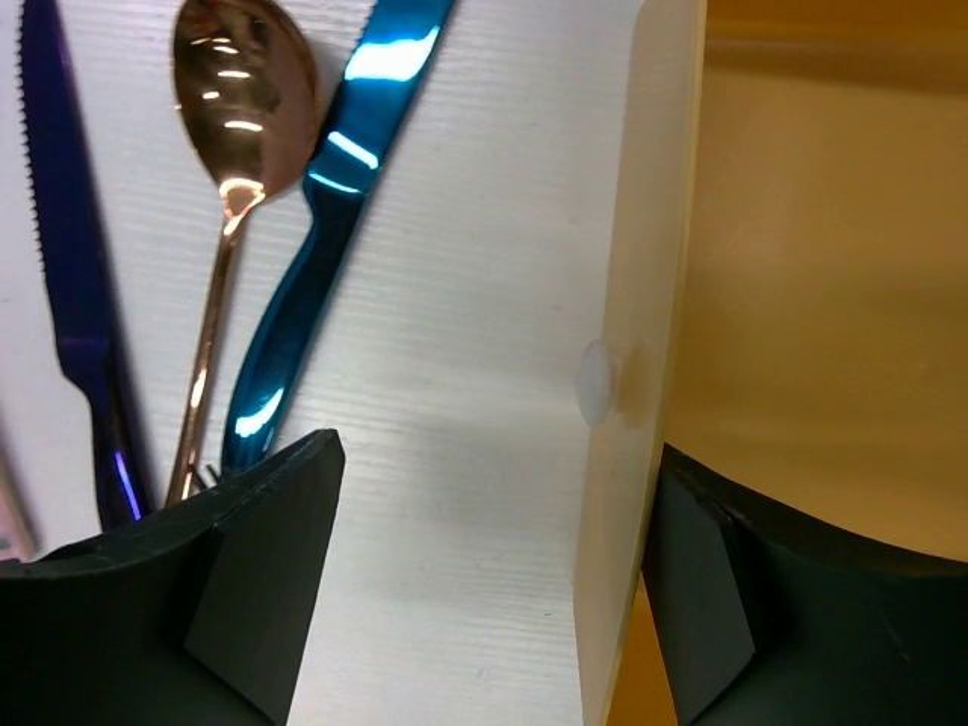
Which way does the copper spoon at 247,82 need to move, left or right, to be horizontally centred in the photo? Answer: Right
Please determine whether the shiny blue knife at 384,71 is within 200mm of the gripper's fingertips in straight-line distance. True or false? Answer: True
